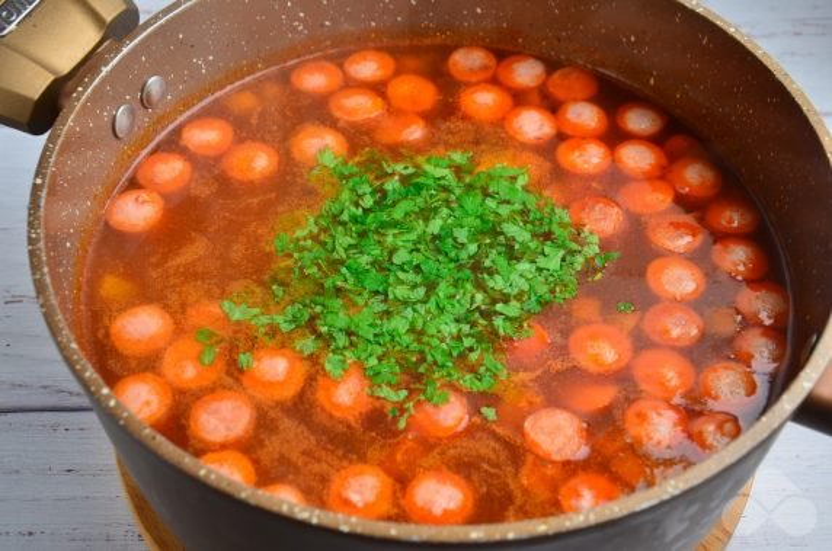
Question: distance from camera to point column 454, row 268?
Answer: Looks like 50.9 cm.

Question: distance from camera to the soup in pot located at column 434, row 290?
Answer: Looks like 50.4 cm.

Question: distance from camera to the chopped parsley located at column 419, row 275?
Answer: Looks like 50.6 cm.

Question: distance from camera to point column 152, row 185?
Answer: Looks like 54.4 cm.

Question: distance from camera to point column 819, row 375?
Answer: Looks like 42.4 cm.

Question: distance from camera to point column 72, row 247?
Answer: Looks like 51.5 cm.

